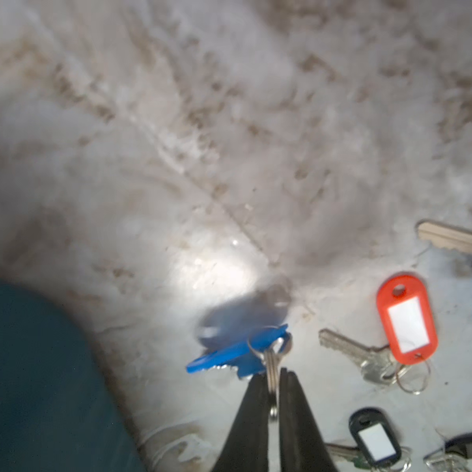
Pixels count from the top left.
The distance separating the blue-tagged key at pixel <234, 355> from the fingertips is 0.030 m.
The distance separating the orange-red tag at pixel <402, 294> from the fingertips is 0.065 m.
